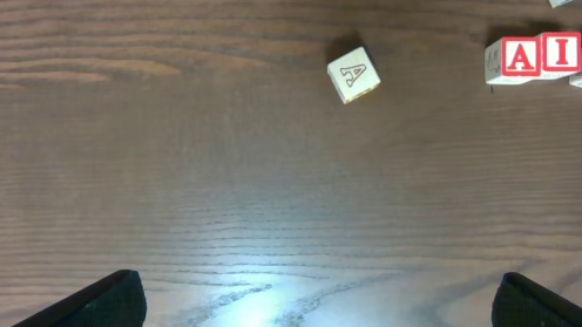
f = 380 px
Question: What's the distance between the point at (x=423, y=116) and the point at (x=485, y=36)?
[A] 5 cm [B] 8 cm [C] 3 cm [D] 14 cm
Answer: [B]

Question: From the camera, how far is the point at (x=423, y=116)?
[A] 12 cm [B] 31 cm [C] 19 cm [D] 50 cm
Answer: [B]

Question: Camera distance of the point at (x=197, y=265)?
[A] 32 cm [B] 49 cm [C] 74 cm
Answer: [A]

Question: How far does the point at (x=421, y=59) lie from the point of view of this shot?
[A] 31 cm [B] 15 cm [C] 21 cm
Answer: [A]

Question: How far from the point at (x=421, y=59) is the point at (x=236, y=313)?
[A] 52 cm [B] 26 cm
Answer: [B]

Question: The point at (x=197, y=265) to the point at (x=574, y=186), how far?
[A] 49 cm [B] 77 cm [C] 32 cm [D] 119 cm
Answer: [C]

